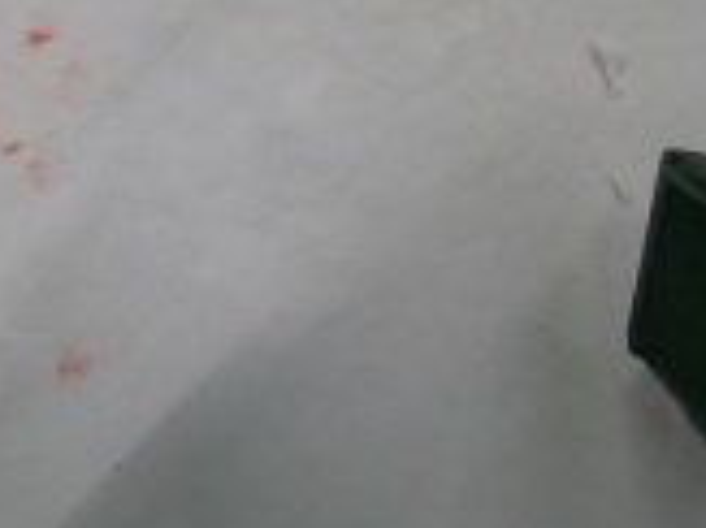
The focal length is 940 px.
Guess how far the point at (565, 344) is from the lens. Reply in plain English. -> The point at (565, 344) sits 11.3 centimetres from the camera.
From the point at (162, 196), how far is the point at (677, 447)? Reply in plain English. -> The vector from the point at (162, 196) to the point at (677, 447) has a length of 7.2 centimetres.
Find which of the point at (145, 491) and the point at (84, 114) lies farther from the camera. Reply in plain English. -> In this photo, of the point at (145, 491) and the point at (84, 114), the more distant one is the point at (84, 114).
